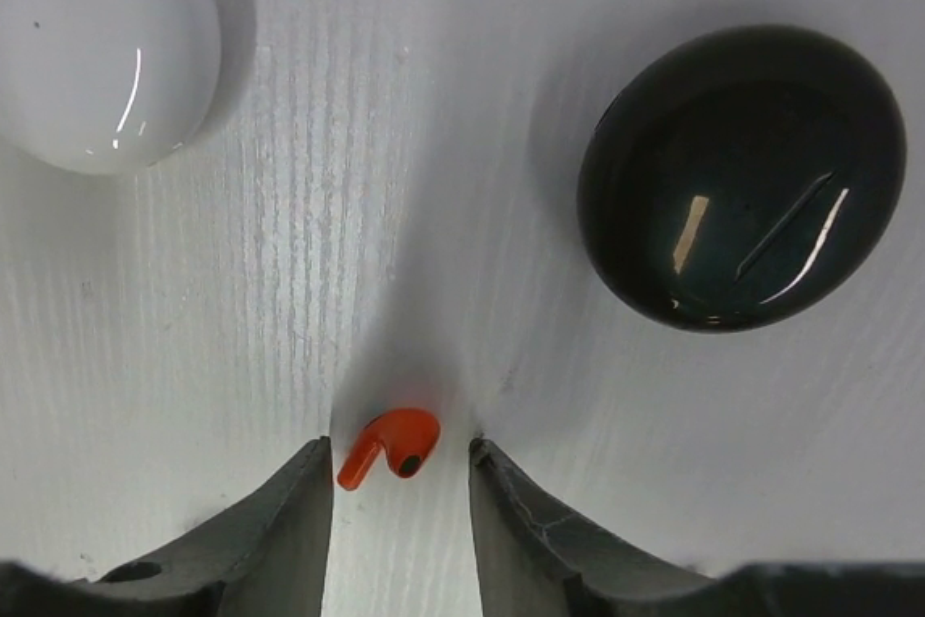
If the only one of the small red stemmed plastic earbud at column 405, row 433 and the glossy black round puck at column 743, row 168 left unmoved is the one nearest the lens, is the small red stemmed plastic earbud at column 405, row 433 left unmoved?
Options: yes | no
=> no
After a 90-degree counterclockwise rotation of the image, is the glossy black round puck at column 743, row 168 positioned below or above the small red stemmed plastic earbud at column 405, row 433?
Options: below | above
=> above
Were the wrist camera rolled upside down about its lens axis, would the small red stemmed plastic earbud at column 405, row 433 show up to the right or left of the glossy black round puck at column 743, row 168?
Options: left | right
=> right
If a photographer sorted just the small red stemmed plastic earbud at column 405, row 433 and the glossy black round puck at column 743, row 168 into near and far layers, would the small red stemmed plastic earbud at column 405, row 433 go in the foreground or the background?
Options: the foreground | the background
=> the background
